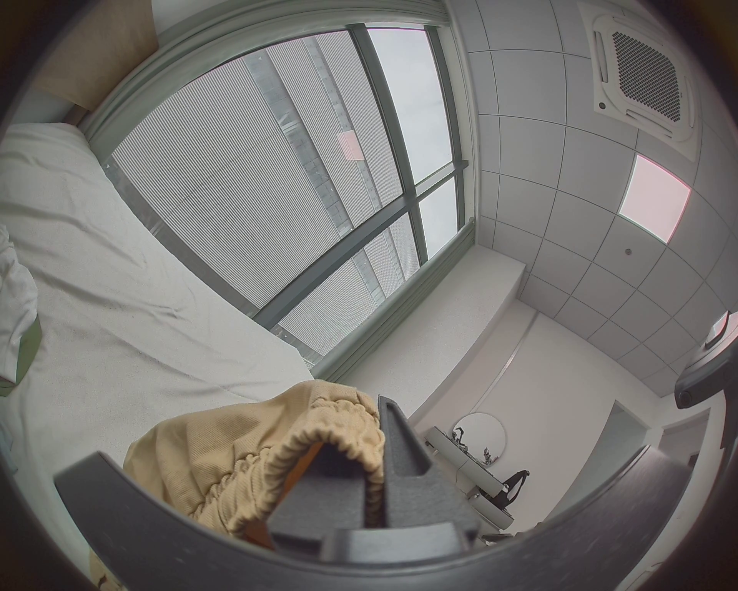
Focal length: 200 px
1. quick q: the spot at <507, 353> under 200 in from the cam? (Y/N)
Y
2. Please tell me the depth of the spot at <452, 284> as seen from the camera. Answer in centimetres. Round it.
Somewhere near 229 cm.
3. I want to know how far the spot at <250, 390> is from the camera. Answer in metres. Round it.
Close to 0.59 m.
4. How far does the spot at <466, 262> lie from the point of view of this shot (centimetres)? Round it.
Its depth is about 240 cm.
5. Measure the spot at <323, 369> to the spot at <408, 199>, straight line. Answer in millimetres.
About 1687 mm.
